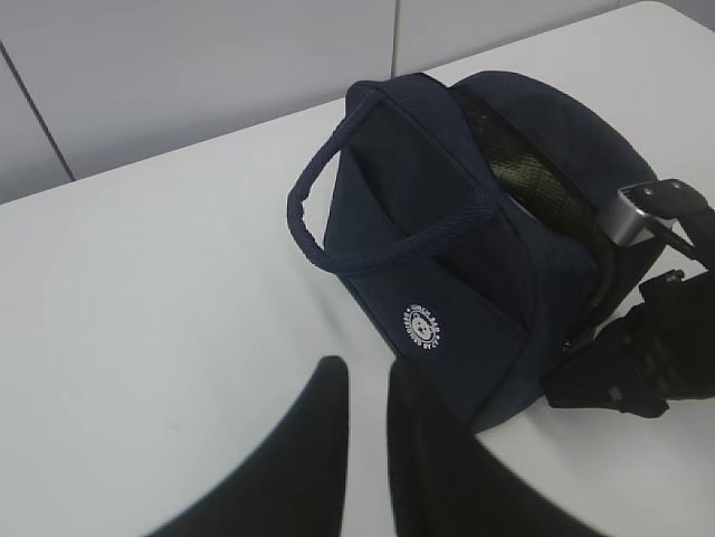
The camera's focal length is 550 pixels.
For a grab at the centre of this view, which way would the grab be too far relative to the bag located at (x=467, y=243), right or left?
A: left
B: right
A
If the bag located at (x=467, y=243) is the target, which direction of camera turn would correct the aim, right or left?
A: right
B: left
A
